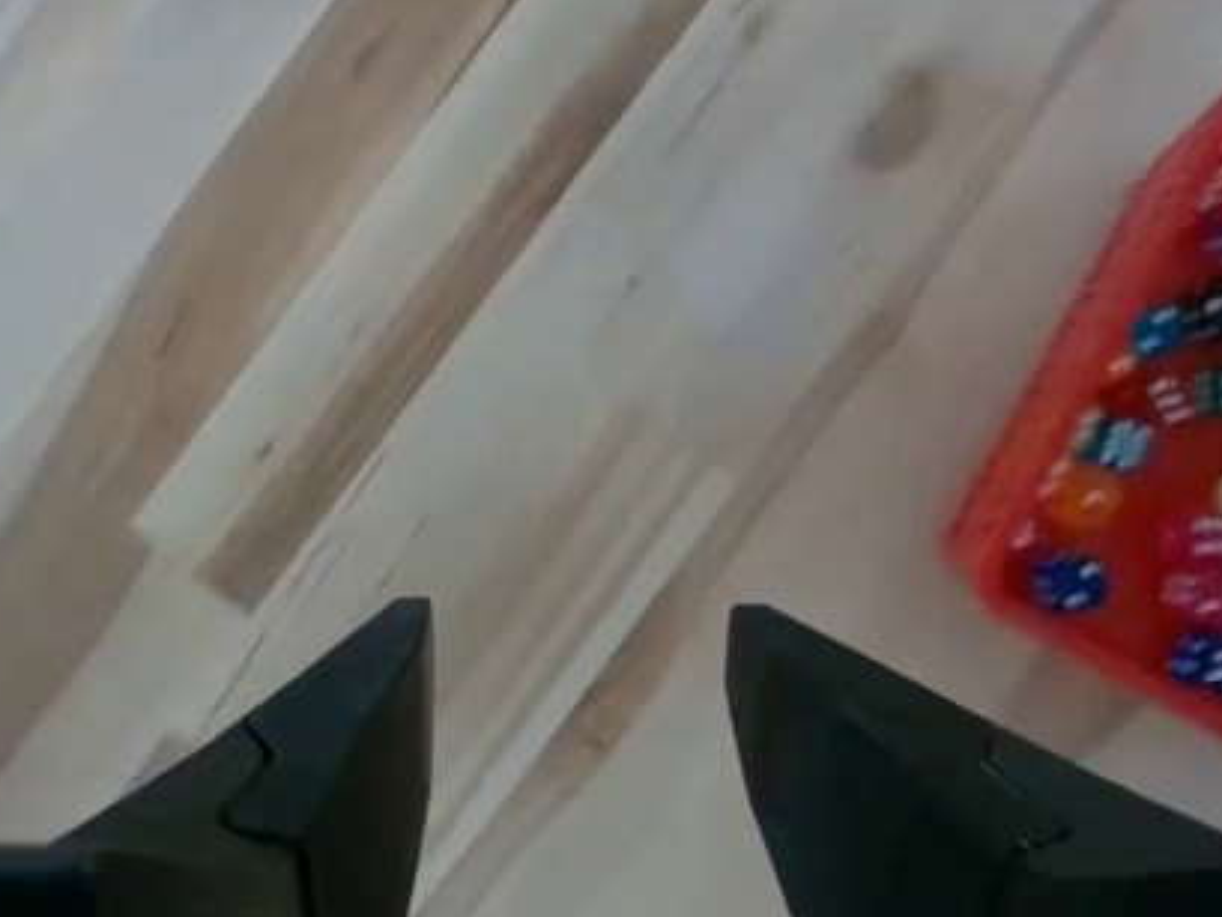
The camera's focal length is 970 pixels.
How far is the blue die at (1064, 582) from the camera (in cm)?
24.9
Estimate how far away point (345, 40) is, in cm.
28.0
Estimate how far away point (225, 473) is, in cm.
27.9
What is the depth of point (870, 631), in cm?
27.1
